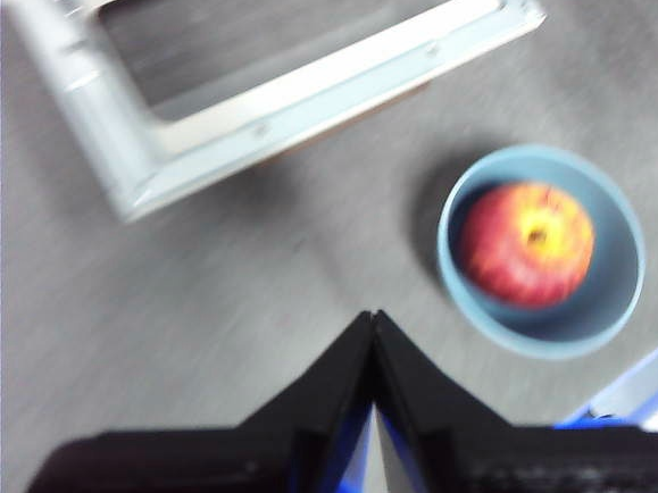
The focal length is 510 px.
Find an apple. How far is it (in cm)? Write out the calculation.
Location: (526, 239)
Endpoints: (464, 225), (588, 261)
Apparent size = √((588 - 464)² + (261 - 225)²) = 129 px
Real size ≈ 7.2 cm
Distance from the camera = focal length · real size / apparent size = 510 · 7.2 / 129 = 28.5 cm
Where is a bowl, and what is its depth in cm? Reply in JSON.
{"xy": [574, 327], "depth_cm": 29.6}
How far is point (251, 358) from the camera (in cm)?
30.4
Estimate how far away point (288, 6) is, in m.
0.369
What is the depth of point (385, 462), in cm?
11.4
